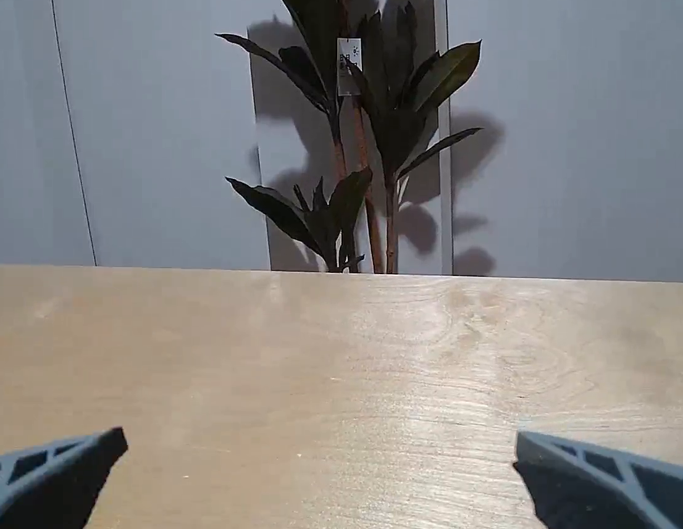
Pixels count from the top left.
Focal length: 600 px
Work out how far the surface at 544,110 is from the camera's viewpoint. (Unit: feet) 5.2 ft
Depth to the surface at 329,13, please. (Unit: feet) 4.1 ft
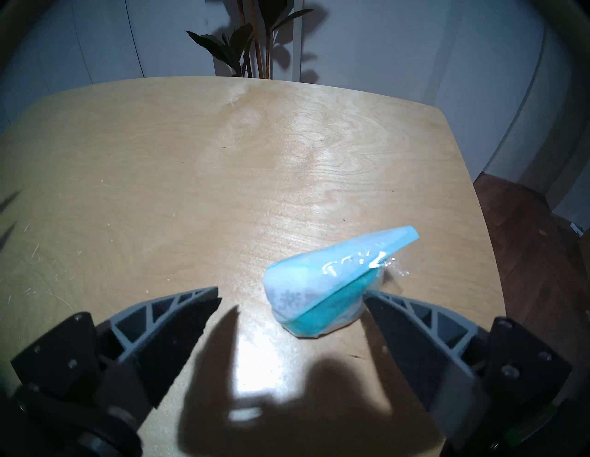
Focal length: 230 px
Work out how far the surface at 197,48 is from the camera's viewpoint. (Unit: feet) 4.3 ft
Depth to the soft teal-white pouch near 319,287, please. (Unit: feet) 0.3 ft
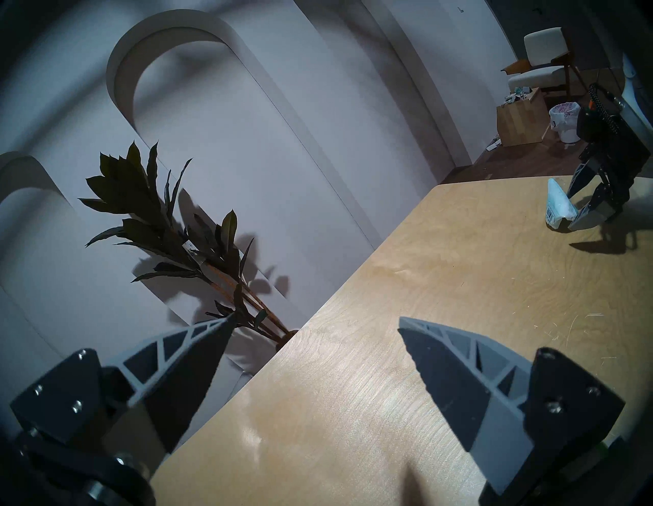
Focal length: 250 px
Work out how far the pouch near 555,205 is from the camera's viewpoint. (Unit: feet) 1.0 ft
Depth to the surface at 315,257, please. (Unit: feet) 6.0 ft
